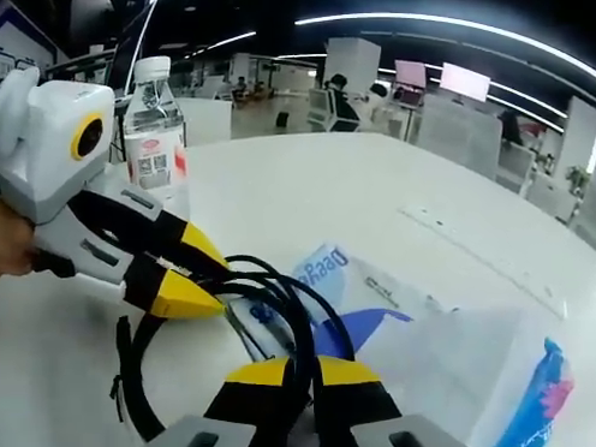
Point x=145, y=405 appears at a camera distance of 3.9 inches.
In the comparison between point x=427, y=102 and point x=357, y=37, the closer to the camera is point x=427, y=102.
Of point x=266, y=405 and point x=448, y=286, the one sitting further away is point x=448, y=286.
Point x=262, y=167 lies at roughly 17.4 inches from the camera.
Point x=153, y=69 is at a depth of 6.1 inches.
In the real scene, point x=153, y=69 and point x=266, y=405 are separated by 9.1 inches, point to point.
Measured in 3D, the distance from point x=448, y=286 to point x=145, y=405 is 10.6 inches.
